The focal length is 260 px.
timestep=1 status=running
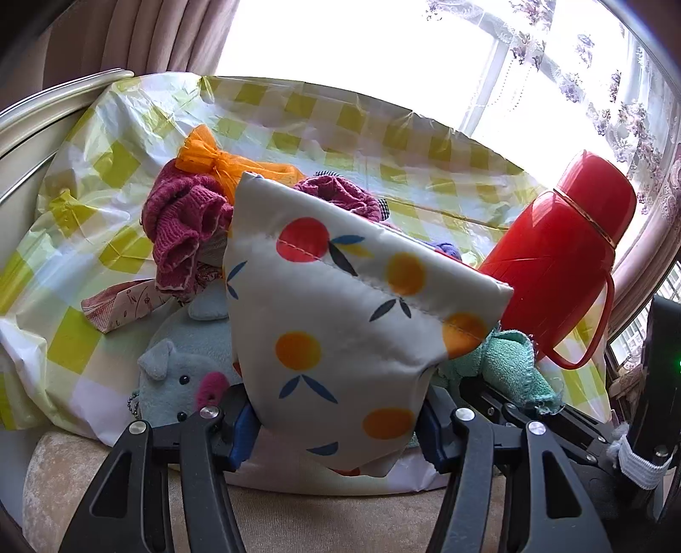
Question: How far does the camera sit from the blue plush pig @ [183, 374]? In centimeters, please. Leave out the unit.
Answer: 12.4

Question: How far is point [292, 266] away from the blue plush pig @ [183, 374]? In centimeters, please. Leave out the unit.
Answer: 10.2

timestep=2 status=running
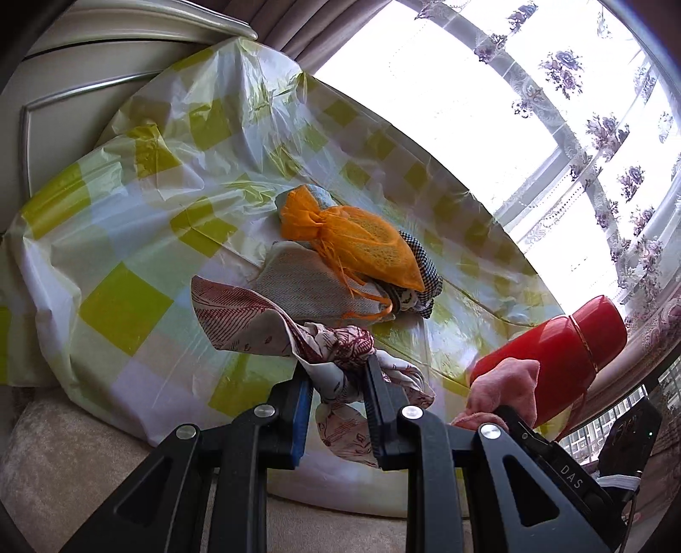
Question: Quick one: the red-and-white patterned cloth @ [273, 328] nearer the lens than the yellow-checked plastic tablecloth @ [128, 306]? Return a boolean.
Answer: true

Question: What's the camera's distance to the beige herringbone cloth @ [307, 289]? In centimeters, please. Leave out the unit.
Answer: 19.0

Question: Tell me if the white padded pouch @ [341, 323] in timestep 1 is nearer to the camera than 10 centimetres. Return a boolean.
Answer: true

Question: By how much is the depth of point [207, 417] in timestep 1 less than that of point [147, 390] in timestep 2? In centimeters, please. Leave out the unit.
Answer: 4.5

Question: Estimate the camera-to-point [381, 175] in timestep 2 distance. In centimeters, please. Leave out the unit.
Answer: 51.2

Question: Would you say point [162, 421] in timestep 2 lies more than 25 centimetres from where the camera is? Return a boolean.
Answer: false

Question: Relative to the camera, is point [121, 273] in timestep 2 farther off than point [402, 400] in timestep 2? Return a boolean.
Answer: true

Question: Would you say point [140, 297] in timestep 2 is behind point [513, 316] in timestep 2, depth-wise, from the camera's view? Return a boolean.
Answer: false

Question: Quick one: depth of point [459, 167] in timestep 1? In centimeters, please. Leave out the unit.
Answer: 51.2

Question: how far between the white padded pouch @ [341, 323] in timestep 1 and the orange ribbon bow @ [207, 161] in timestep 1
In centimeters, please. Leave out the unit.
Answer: 15.8

